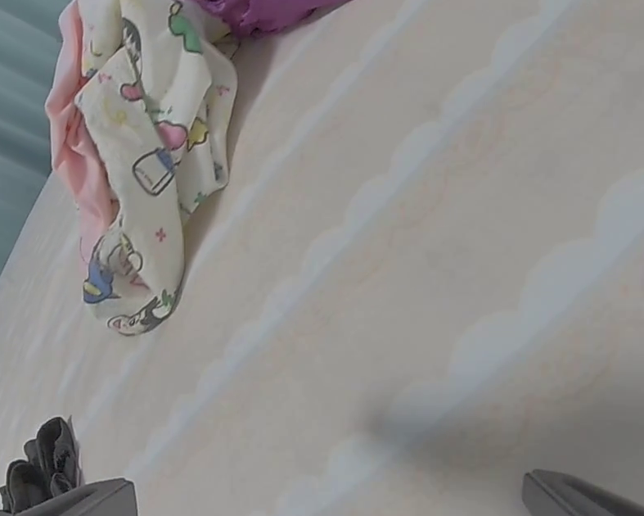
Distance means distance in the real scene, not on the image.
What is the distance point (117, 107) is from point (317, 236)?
0.163 meters

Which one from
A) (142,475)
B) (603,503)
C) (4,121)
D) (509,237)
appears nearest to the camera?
(603,503)

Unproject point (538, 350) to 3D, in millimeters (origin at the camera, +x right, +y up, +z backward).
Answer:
(57, -24, -104)

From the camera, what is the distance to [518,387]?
0.104 metres

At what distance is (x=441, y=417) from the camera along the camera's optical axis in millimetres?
115

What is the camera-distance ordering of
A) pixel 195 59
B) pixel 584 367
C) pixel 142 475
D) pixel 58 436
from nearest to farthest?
1. pixel 584 367
2. pixel 142 475
3. pixel 195 59
4. pixel 58 436

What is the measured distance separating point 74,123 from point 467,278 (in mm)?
299

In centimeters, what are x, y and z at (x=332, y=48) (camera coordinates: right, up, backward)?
(0.6, 12.3, -23.7)

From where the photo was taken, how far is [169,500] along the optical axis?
19.0cm

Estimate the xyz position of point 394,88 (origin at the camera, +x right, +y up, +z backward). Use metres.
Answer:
(0.033, 0.077, -0.185)

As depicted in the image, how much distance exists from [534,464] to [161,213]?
220 mm

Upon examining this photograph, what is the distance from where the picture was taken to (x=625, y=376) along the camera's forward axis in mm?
86

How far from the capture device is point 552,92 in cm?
12.8

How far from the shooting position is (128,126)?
0.241 meters

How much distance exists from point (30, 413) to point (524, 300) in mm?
543

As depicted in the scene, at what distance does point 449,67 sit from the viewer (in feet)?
0.544

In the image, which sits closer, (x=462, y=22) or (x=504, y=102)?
(x=504, y=102)

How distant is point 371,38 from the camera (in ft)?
0.703

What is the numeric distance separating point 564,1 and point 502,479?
16.7 centimetres

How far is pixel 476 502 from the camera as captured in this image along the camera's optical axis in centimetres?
9.8

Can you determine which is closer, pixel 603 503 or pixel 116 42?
pixel 603 503

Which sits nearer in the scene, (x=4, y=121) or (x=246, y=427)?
(x=246, y=427)

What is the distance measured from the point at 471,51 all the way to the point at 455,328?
0.376ft
